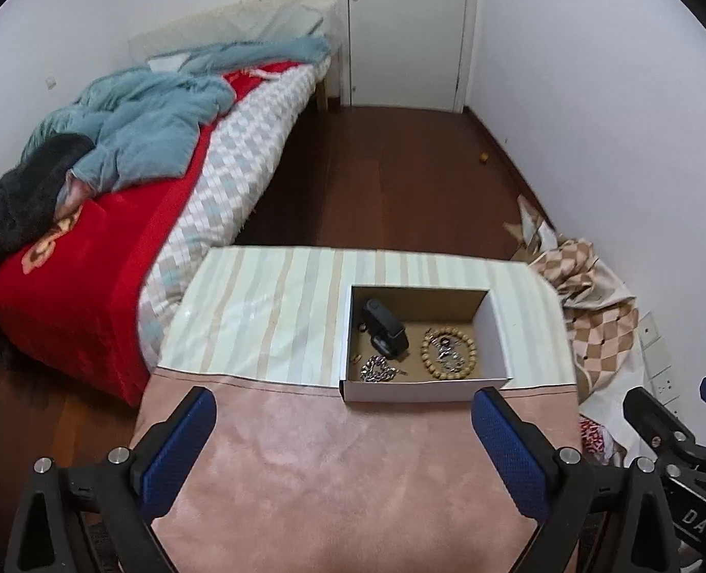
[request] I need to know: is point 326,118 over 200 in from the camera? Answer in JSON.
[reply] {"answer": false}
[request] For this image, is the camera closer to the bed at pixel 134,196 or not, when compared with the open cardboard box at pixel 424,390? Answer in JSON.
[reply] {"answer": false}
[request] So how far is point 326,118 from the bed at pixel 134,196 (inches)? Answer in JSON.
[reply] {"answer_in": 66.0}
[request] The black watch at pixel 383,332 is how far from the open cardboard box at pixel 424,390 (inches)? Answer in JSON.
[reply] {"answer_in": 3.3}
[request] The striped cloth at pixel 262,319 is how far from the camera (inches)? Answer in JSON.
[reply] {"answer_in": 16.2}
